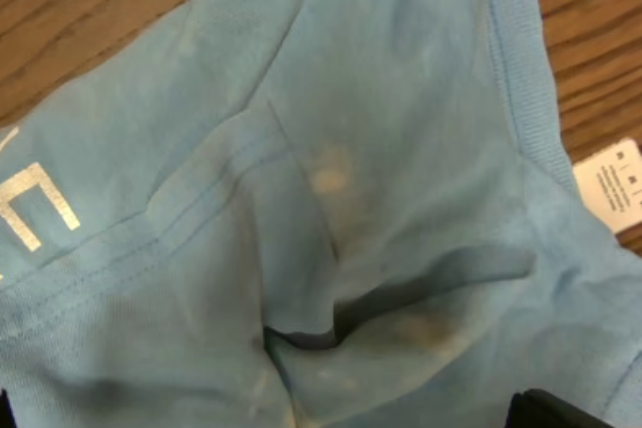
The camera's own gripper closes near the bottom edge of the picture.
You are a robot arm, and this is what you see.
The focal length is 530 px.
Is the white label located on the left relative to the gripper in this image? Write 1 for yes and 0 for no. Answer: 0
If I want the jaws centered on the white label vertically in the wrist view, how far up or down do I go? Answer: 0.6in up in the wrist view.
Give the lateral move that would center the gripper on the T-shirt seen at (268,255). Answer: My estimate is 0.1in to the right.
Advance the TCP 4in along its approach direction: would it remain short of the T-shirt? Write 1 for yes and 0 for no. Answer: 0
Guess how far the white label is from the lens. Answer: 6.7in, roughly.
